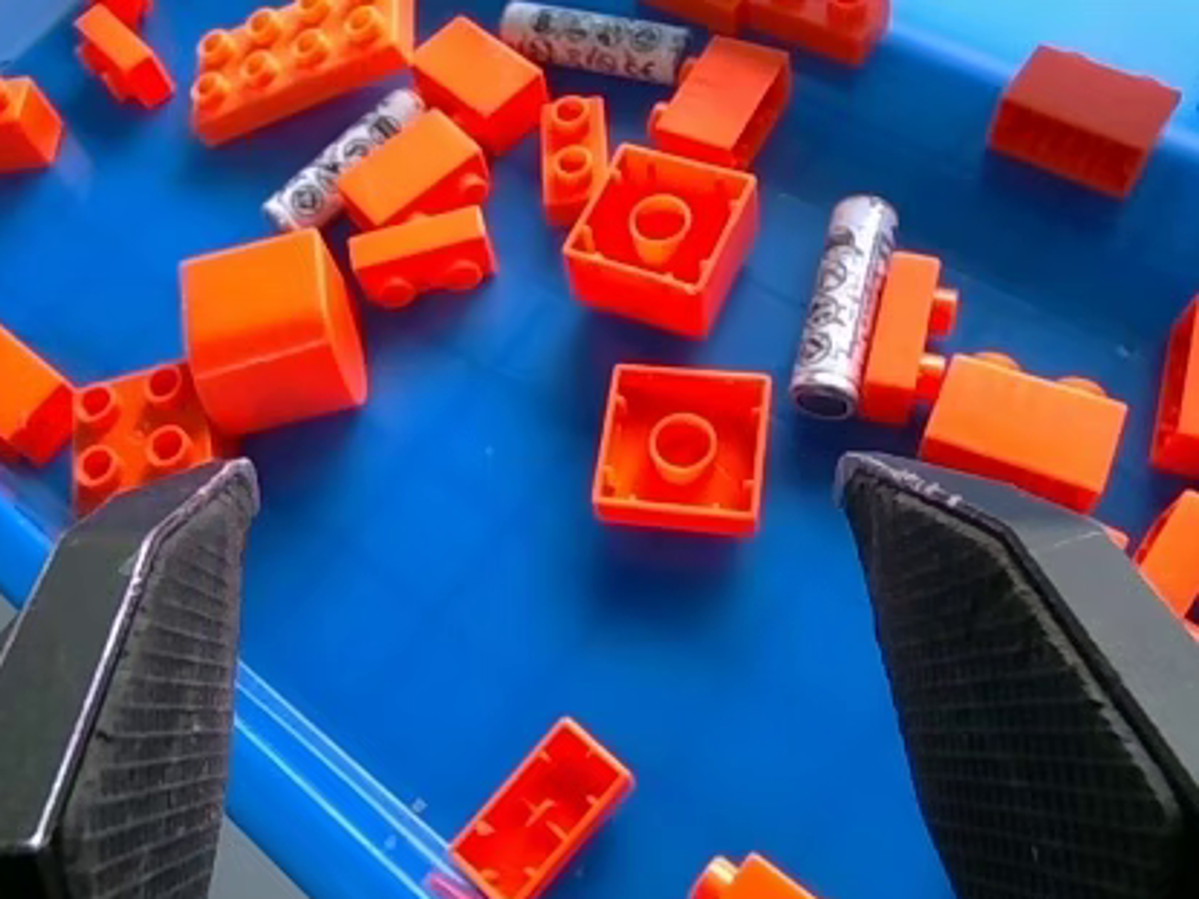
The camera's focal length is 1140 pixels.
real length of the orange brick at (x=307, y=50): 6.0 cm
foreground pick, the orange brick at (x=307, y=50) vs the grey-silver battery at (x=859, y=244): the grey-silver battery
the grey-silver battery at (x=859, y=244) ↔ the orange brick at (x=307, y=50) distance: 14.4 cm
